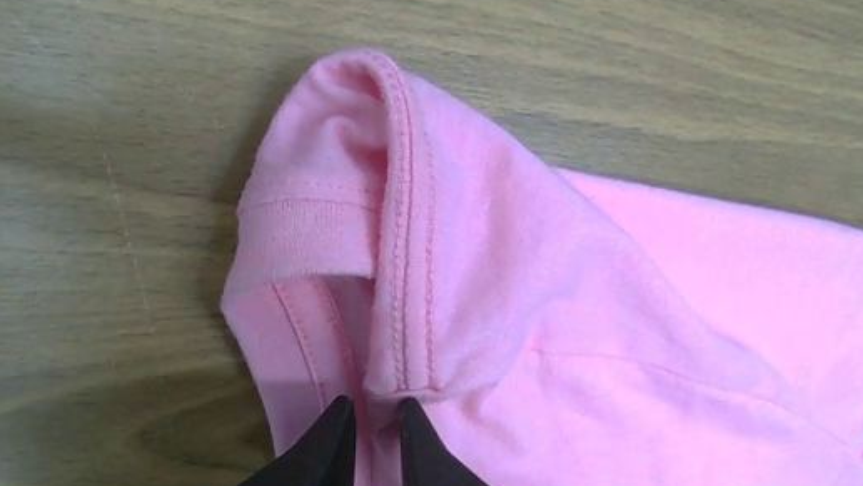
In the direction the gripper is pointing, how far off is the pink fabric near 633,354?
27 millimeters
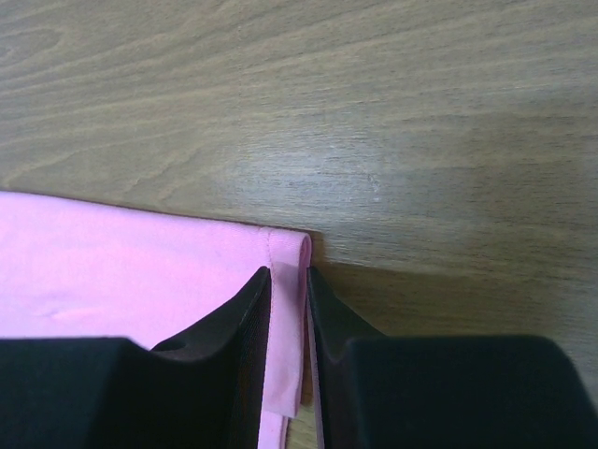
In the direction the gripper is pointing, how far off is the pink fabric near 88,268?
51 millimeters
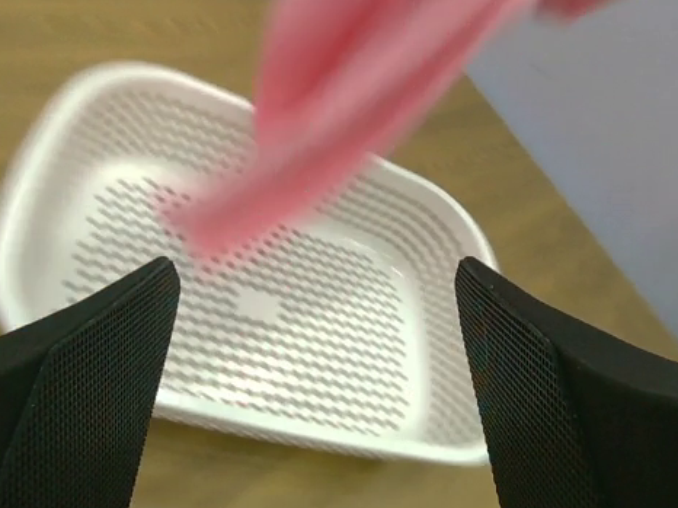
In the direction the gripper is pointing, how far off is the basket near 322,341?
119 millimeters
